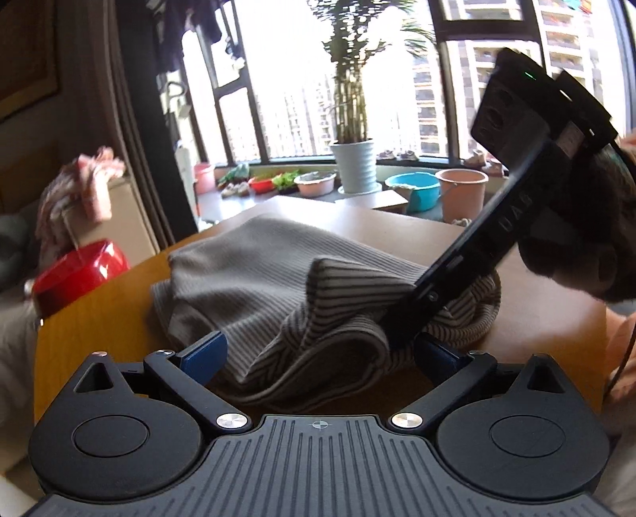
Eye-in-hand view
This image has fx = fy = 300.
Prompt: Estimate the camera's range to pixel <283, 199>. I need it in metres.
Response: 0.591

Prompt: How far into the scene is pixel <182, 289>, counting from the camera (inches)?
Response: 10.3

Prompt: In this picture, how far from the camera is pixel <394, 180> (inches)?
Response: 73.9

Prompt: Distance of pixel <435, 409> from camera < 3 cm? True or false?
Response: false

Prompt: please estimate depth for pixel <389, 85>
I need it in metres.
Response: 1.835

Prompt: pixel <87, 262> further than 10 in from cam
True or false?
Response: true

